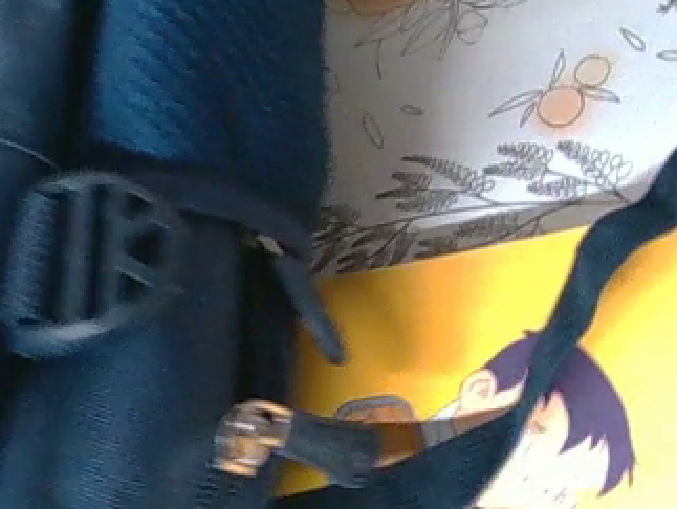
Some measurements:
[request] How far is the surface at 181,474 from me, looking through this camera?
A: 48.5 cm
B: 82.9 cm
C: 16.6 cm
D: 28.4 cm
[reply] C
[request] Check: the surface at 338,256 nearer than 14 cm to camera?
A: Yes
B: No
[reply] B
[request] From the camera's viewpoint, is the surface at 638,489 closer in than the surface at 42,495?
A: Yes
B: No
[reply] B
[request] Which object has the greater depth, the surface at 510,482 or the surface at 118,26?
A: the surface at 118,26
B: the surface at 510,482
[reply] B
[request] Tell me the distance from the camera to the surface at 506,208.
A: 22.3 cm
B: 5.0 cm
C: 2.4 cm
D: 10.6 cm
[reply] A
